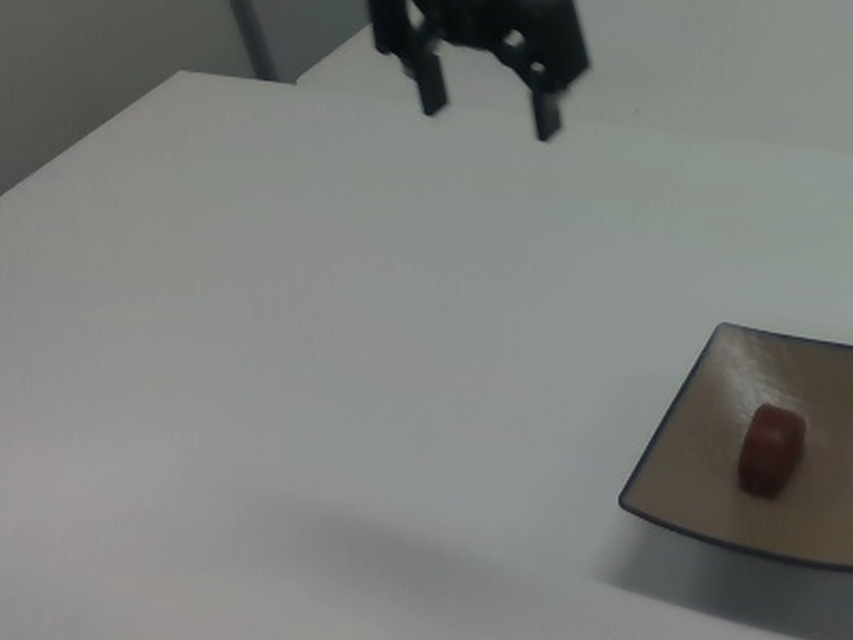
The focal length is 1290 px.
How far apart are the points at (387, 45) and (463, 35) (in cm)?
6.8
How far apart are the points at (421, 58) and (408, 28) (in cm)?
3.1
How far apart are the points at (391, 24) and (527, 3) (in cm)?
11.2
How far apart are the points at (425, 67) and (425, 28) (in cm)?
4.5
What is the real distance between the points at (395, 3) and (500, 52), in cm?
8.9
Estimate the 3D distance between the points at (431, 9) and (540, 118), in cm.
9.4
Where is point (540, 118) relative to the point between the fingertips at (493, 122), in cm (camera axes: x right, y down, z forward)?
3.3, 0.0, -4.1
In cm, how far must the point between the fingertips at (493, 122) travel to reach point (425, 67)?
5.7
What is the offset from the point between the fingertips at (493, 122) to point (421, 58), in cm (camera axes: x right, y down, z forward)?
-4.5, -4.0, -1.7
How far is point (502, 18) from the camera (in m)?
0.774
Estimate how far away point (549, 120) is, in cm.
80.9
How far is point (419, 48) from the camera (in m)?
0.818
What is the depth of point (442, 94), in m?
0.865
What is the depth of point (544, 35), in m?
0.762
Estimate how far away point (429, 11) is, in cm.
79.0
